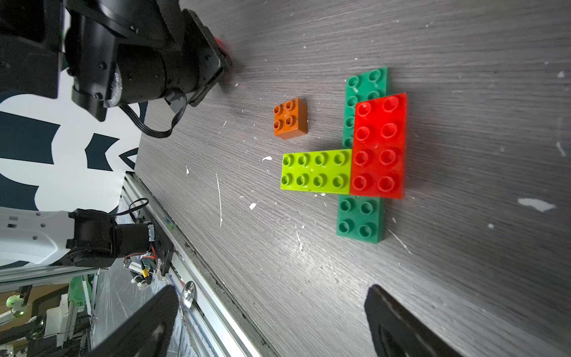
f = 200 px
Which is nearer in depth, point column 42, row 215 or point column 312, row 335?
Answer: point column 312, row 335
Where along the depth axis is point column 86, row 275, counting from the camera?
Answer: 833 millimetres
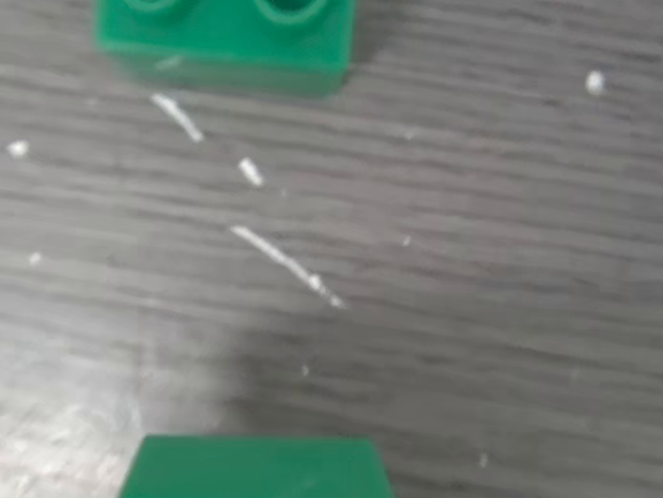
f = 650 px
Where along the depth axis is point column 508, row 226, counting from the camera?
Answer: 100 millimetres
